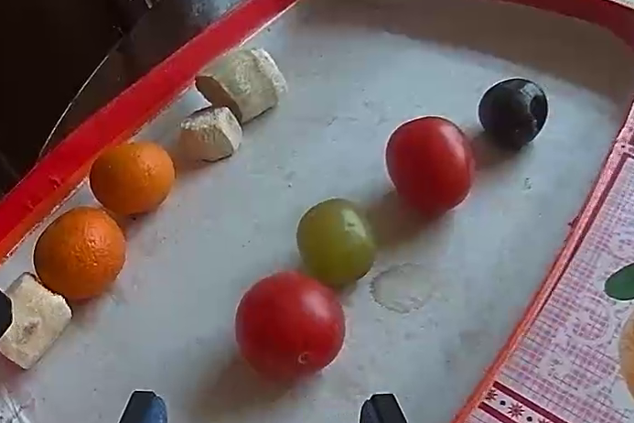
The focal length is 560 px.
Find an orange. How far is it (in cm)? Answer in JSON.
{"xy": [79, 254], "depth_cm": 20.0}
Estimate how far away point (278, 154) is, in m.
0.242
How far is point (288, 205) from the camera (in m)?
0.220
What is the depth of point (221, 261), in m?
0.211
